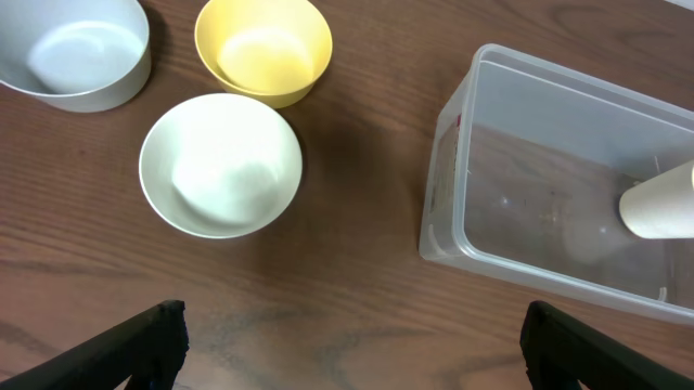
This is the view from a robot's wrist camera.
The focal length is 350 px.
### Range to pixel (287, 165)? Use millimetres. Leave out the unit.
303

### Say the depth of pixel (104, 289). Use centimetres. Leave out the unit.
27.0

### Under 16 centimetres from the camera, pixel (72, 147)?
No

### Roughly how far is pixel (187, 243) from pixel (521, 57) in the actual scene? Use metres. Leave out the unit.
0.319

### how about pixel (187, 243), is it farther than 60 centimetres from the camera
No

